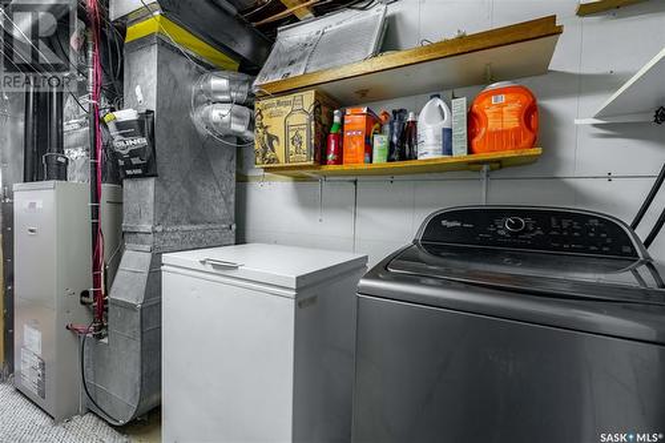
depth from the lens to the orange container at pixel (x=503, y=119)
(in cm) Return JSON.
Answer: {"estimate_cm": 123.6}
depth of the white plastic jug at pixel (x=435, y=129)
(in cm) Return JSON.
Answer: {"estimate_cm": 135.6}
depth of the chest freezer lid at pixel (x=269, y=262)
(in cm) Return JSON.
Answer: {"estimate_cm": 131.7}
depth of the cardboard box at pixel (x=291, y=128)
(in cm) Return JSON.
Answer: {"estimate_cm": 154.7}
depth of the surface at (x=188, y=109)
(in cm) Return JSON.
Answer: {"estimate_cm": 179.7}
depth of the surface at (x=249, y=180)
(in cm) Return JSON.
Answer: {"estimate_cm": 209.5}
